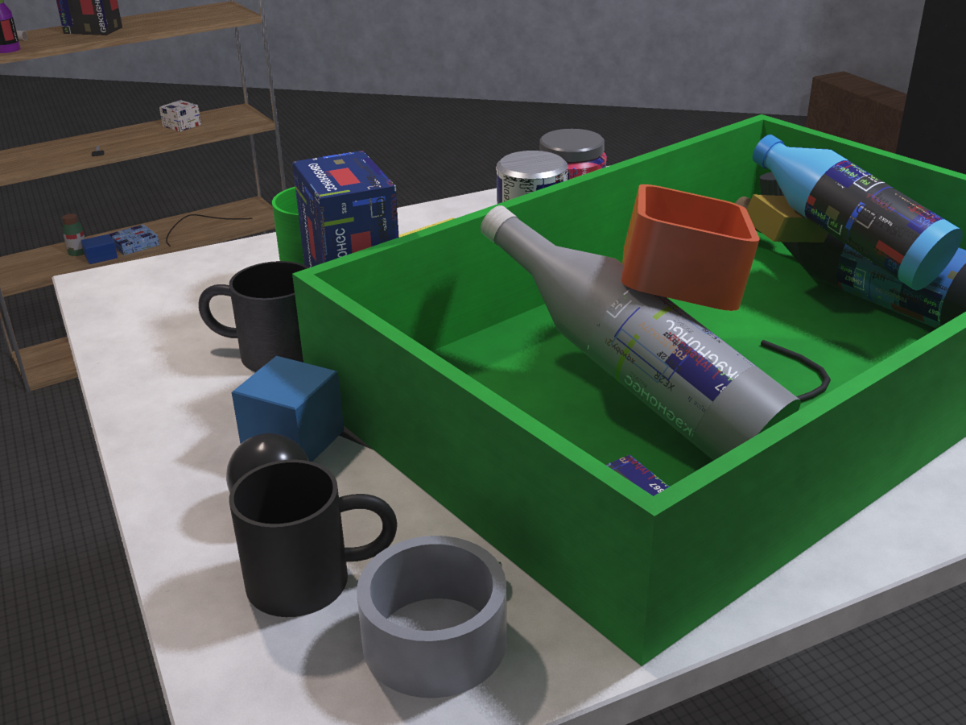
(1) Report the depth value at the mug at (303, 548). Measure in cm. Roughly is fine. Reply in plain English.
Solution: The estimated depth of the mug at (303, 548) from the camera is 67 cm.
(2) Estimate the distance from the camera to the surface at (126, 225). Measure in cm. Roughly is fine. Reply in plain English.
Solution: Measured from the camera, the surface at (126, 225) is 309 cm away.
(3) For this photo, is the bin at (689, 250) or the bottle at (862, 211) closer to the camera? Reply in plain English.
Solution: Comparing the bin at (689, 250) with the bottle at (862, 211), the nearer to the camera is the bin.
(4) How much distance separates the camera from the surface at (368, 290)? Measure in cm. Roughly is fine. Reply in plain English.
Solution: The camera sees the surface at (368, 290) at a depth of 90 cm.
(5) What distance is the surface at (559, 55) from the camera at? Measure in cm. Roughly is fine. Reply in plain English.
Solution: The camera's distance to the surface at (559, 55) comes out to 390 cm.
